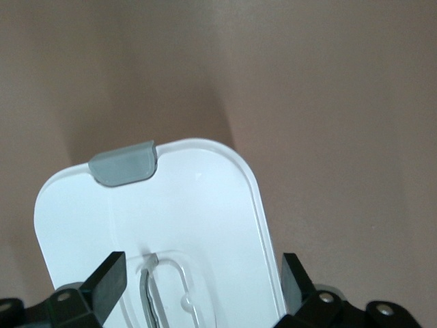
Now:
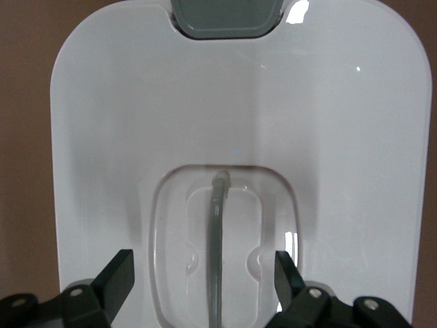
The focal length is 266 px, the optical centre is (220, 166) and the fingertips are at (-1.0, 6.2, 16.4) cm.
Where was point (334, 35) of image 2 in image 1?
[189, 169]
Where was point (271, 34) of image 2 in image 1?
[154, 176]
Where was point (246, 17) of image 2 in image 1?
[136, 171]
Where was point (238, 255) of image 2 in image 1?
[175, 301]
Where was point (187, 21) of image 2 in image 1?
[104, 180]
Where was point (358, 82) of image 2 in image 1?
[212, 191]
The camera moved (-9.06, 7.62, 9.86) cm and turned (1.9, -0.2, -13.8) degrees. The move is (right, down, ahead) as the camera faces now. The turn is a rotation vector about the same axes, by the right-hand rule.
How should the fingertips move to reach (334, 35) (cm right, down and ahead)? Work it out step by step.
In image 1: (189, 169)
Lens distortion: small
Without the rotation = (189, 169) rotated by (-1.9, 0.2, 13.8) degrees = (189, 170)
Parallax in x = 189 - 334 = -145 px
Pixels from centre = 189 - 220 = -31 px
Depth = (focal length * move right - pixels from centre * move ahead) / parallax = (266 * (-9.06) - (-31) * 9.86) / (-145) = (-2409.96 - (-305.66)) / (-145) = -2104.3 / (-145) = 14.5 cm
Right of the camera = (x - centre x) * depth / focal length = (334 - 220) * 14.5 / 266 = 6.2 cm
Down from the camera = (y - centre y) * depth / focal length = (35 - 166) * 14.5 / 266 = -7.1 cm
From the fingertips = (right, down, depth) - fingertips = (6.2, -7.1, 14.5) - (-1.0, 6.2, 16.4) = (7.2, -13.3, -1.9) cm
If I closed now, would that point be between the fingertips? no
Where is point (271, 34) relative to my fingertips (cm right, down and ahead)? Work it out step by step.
In image 1: (154, 176)
Lens distortion: small
Without the rotation = (154, 176) rotated by (-1.9, 0.2, 13.8) degrees = (153, 169)
Parallax in y = 169 - 34 = 135 px
Pixels from centre = 169 - 166 = 3 px
Depth = (focal length * move down - pixels from centre * move ahead) / parallax = (266 * 7.62 - 3 * 9.86) / 135 = (2026.92 - 29.58) / 135 = 1997.34 / 135 = 14.8 cm
Right of the camera = (x - centre x) * depth / focal length = (271 - 220) * 14.8 / 266 = 2.8 cm
Down from the camera = (y - centre y) * depth / focal length = (34 - 166) * 14.8 / 266 = -7.3 cm
From the fingertips = (right, down, depth) - fingertips = (2.8, -7.3, 14.8) - (-1.0, 6.2, 16.4) = (3.8, -13.5, -1.6) cm
If I closed now, would that point be between the fingertips? no
